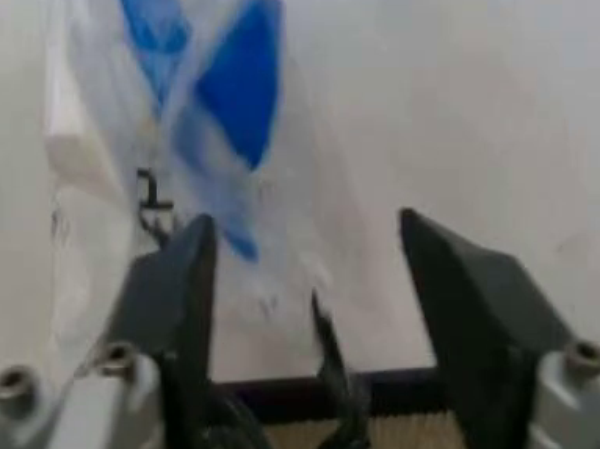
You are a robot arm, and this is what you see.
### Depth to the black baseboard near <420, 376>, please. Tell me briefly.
Depth: 561 millimeters.

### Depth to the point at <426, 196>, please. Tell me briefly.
Depth: 470 millimeters.

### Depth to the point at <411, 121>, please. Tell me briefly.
Depth: 442 millimeters.

